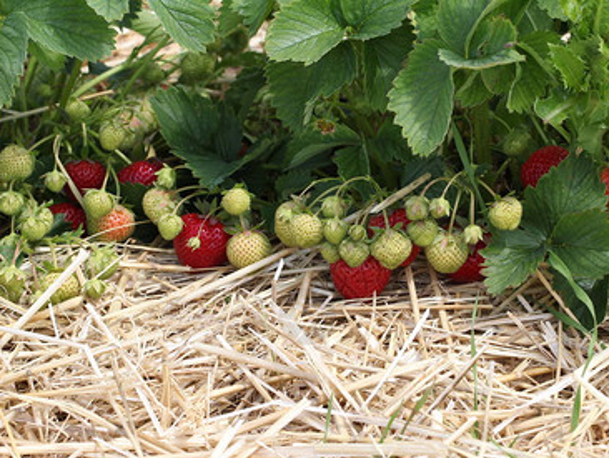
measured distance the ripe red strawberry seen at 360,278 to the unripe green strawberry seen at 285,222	57 mm
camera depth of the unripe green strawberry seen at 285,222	865 mm
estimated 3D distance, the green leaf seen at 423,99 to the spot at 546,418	191 mm
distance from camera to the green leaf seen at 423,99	813 mm
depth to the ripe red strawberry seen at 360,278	852 mm
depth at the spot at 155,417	772 mm
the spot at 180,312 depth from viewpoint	866 mm
